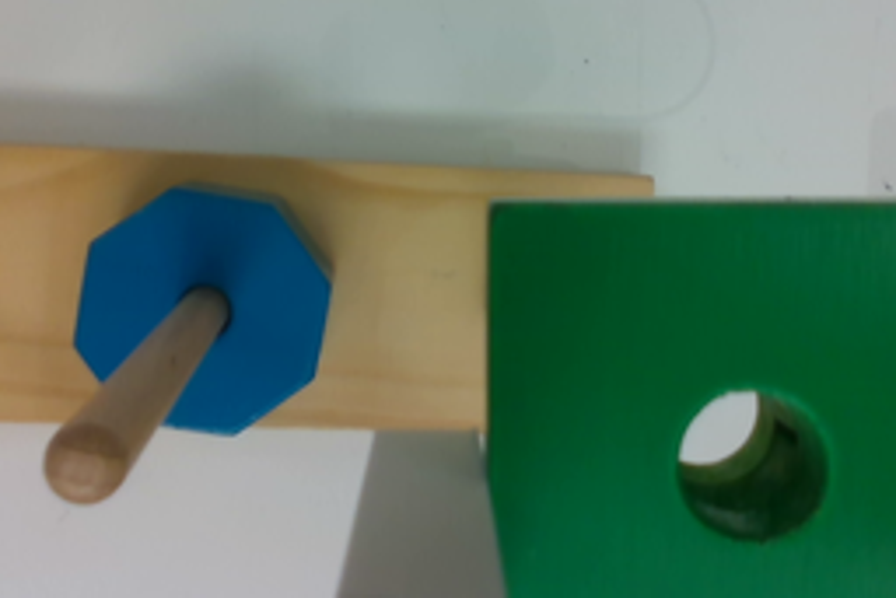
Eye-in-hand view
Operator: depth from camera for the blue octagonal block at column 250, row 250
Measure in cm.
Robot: 30.9 centimeters, roughly.
